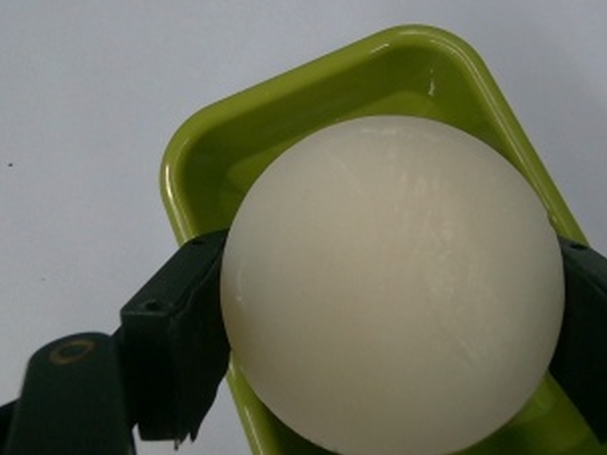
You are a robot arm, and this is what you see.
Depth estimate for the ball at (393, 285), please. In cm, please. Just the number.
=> 6.6
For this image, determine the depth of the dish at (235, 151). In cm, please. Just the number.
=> 12.9
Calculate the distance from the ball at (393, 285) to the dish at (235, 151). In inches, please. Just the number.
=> 3.1
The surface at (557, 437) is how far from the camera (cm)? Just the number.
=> 10.7
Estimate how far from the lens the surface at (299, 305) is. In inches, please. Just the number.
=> 2.7
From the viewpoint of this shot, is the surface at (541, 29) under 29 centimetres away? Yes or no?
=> yes
